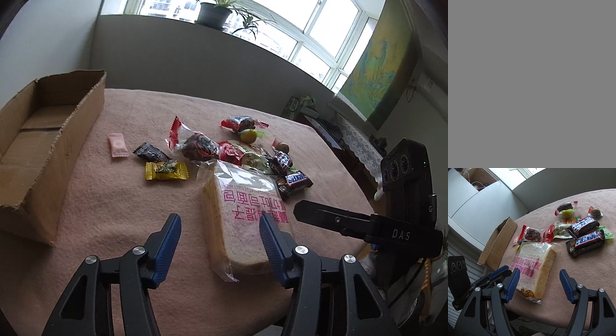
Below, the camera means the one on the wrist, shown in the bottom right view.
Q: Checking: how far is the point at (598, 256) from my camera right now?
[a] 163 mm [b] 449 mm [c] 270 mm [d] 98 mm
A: d
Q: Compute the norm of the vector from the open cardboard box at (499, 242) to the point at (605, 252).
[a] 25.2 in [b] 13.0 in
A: b
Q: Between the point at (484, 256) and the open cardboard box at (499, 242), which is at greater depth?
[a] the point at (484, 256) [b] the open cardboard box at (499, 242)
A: a
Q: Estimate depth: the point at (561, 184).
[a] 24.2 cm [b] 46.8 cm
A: b
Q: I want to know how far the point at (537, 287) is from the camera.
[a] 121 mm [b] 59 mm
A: a
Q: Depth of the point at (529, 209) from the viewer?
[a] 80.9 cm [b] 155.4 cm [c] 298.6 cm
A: a
